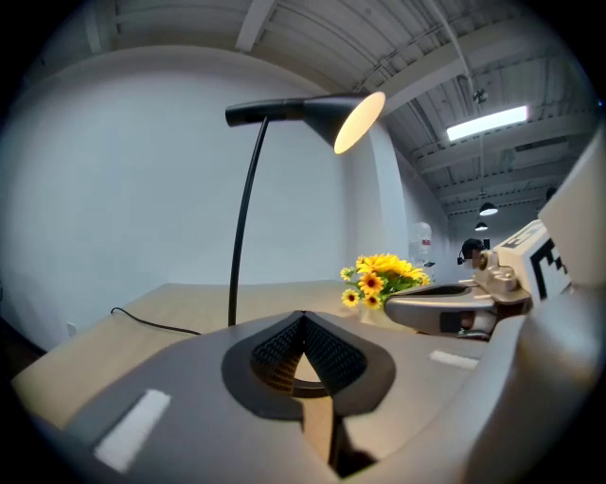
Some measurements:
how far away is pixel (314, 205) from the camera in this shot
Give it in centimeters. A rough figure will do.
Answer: 106 cm
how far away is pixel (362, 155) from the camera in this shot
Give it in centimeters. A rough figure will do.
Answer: 134 cm
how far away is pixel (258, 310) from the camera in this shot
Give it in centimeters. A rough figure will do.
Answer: 36 cm
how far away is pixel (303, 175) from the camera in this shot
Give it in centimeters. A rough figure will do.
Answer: 104 cm
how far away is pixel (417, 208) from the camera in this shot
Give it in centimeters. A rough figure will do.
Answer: 255 cm
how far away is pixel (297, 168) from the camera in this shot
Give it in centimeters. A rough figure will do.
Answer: 101 cm
